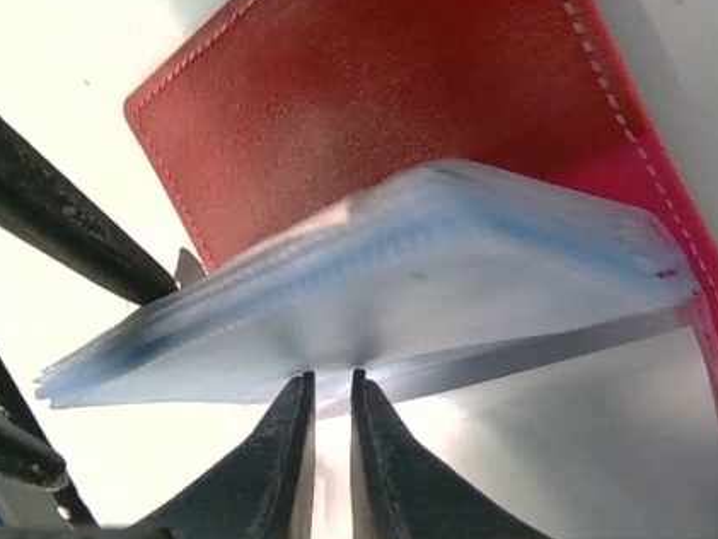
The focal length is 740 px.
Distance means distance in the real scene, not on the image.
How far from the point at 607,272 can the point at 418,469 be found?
0.039m

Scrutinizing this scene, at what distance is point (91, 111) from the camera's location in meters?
0.187

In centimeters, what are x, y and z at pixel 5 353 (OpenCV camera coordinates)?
(-12.7, 3.0, 25.9)

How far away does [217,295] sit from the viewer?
10.0 cm

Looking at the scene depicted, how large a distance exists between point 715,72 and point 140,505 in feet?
0.714

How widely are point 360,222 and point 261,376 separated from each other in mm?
55

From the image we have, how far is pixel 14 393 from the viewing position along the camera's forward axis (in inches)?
10.46

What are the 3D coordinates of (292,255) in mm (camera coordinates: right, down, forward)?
(-8, -2, 93)

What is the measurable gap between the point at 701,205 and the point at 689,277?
0.012m

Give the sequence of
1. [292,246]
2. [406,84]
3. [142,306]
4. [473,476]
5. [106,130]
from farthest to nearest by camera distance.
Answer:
[106,130]
[473,476]
[406,84]
[142,306]
[292,246]

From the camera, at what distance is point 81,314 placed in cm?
22.4

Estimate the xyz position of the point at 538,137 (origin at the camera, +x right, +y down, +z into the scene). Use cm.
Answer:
(3.0, -2.2, 12.7)

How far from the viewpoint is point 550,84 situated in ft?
0.405

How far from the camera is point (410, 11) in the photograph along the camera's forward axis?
13.1 centimetres

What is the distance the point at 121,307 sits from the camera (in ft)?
0.693

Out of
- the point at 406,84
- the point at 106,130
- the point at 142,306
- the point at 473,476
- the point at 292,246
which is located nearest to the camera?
the point at 292,246

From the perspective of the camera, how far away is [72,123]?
0.632 ft

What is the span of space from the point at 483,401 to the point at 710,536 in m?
0.049

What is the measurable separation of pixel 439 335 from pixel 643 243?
35 mm

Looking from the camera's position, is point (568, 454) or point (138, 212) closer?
point (568, 454)

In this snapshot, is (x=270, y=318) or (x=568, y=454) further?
(x=568, y=454)

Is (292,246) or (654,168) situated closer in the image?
(292,246)

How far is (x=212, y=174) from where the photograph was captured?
0.171 m
